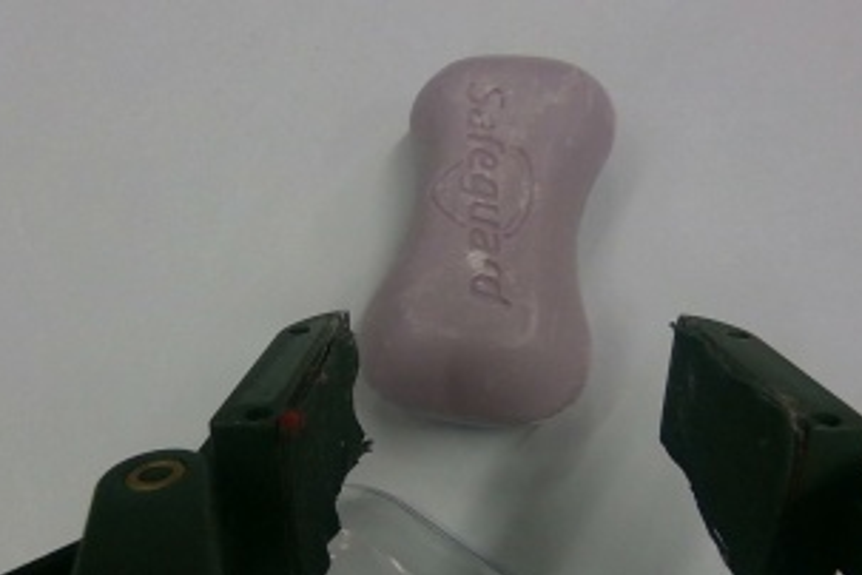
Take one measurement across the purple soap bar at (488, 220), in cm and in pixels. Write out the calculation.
Real size ≈ 8.5 cm
Edges: (467, 419), (507, 56)
Size in the image = sqrt((507 - 467)^2 + (419 - 56)^2) = 365 px
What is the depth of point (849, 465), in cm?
7.0
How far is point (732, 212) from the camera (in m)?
0.158
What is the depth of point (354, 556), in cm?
14.1
